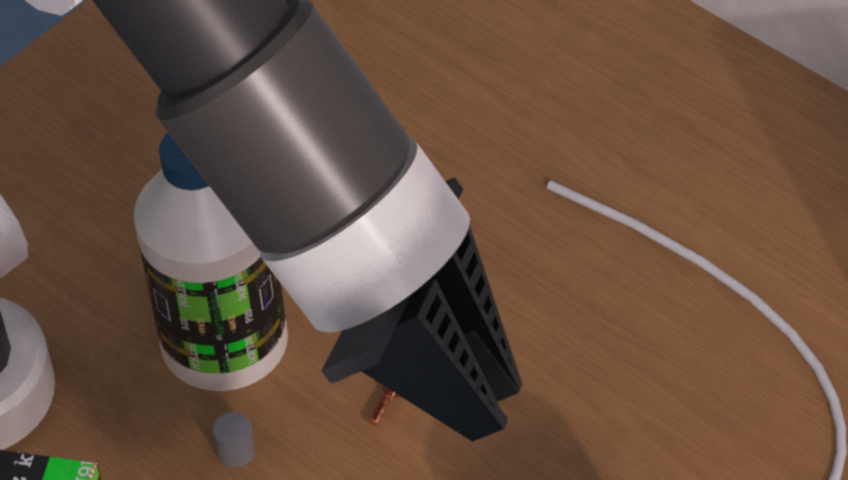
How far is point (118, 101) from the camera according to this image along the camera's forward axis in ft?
4.489

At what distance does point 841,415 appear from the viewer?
3.978 ft

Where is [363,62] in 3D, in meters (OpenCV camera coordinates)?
(-0.034, -0.099, 1.379)

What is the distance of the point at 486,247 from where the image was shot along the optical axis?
4.243 ft

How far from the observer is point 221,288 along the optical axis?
46.39 inches

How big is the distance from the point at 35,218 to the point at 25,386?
139 mm

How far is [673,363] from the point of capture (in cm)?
124.2

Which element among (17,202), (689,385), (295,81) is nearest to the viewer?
(295,81)

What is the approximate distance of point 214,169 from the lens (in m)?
0.755

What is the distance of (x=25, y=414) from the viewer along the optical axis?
1214mm

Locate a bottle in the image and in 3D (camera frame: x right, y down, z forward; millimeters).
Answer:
[206, 281], at (-103, 20, 1172)

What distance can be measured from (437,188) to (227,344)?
45.5 cm

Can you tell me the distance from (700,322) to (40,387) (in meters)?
0.334

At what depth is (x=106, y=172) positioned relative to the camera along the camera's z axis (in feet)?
4.383

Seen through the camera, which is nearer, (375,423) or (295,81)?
(295,81)

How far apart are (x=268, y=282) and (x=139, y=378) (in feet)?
0.317

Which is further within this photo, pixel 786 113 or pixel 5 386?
pixel 786 113

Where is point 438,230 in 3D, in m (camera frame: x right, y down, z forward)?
(0.005, -0.003, 0.767)
